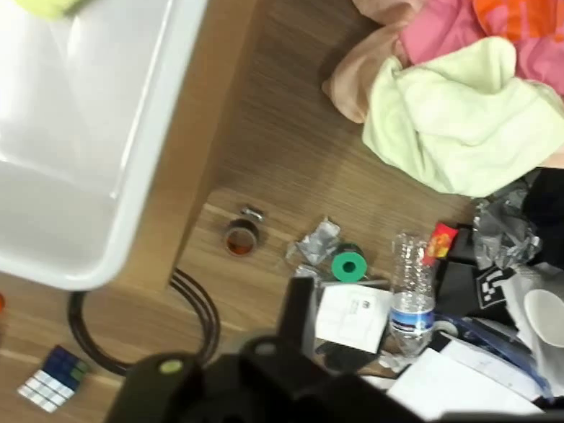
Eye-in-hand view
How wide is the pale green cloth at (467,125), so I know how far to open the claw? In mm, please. About 180 millimetres.
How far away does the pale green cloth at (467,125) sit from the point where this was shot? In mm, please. The camera is 603 millimetres from the pale green cloth at (467,125).
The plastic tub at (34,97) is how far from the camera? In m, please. It's roughly 0.396 metres from the lens.
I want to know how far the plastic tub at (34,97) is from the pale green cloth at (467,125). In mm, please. Around 421 millimetres, point to point.
